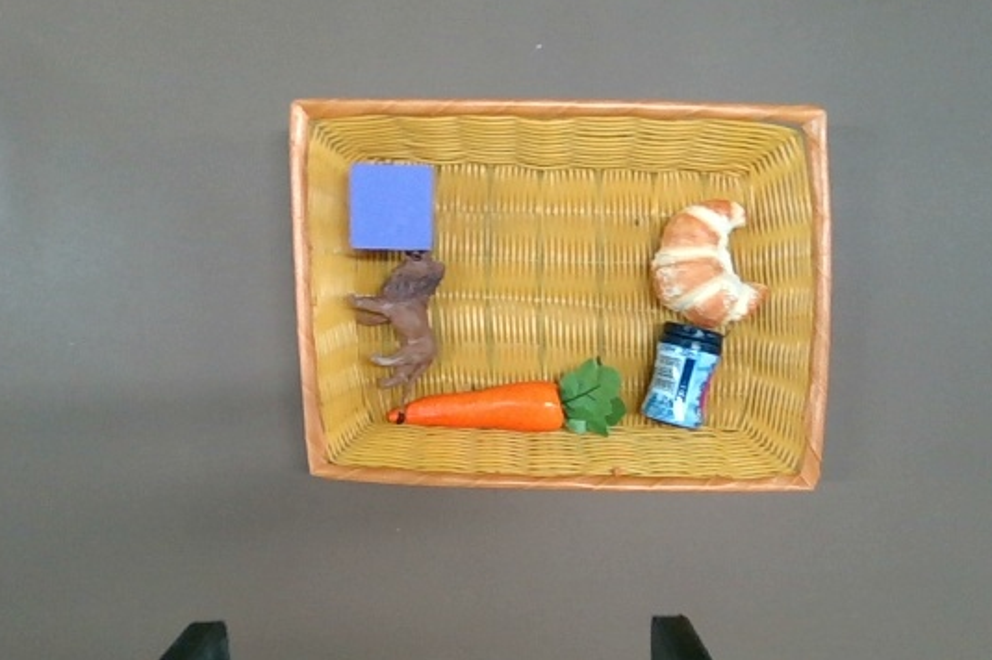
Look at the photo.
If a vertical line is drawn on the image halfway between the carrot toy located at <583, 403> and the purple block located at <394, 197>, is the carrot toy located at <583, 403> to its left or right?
right
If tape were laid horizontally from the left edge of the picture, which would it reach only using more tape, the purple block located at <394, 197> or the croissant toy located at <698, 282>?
the croissant toy
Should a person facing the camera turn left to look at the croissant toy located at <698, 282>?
yes
